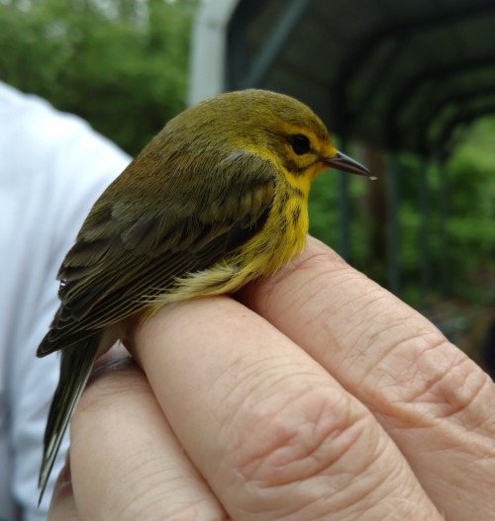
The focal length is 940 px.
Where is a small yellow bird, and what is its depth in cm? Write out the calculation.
Position in the image: (185, 226)
Opposite edges: (40, 499), (304, 105)
Size in the image = sqrt((304 - 40)^2 + (499 - 105)^2) = 474 px
Real size ≈ 8.8 cm
Depth = focal length * real size / size in the image = 940 * 8.8 / 474 = 17.5 cm
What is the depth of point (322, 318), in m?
0.15
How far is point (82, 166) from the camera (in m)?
0.24
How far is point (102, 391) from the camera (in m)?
0.16
